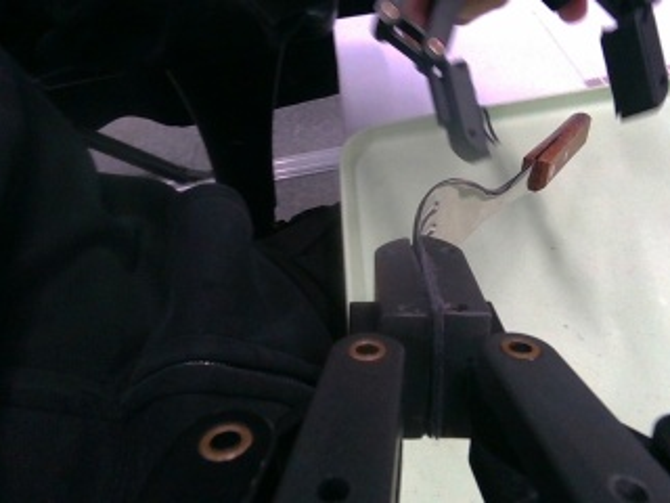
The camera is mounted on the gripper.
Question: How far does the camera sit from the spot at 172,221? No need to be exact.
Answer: Approximately 0.30m.

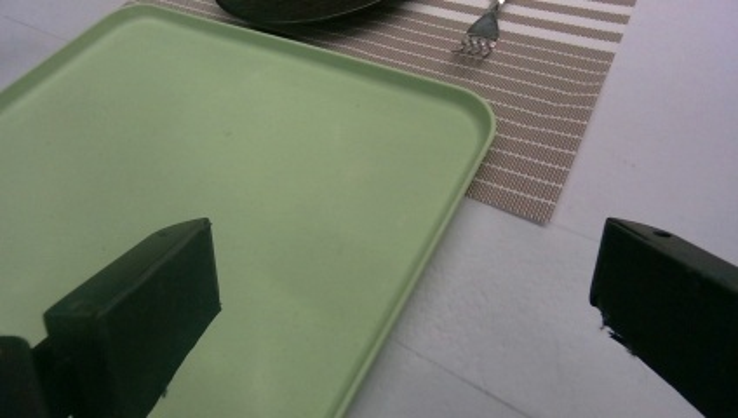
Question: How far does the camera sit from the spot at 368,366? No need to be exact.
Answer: Approximately 0.16m.

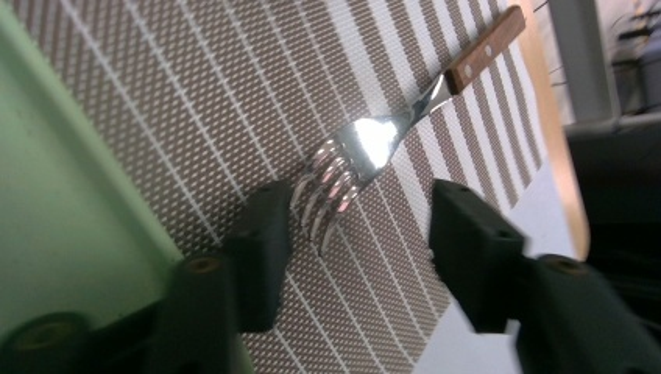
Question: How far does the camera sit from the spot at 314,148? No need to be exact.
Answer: Approximately 0.11m.

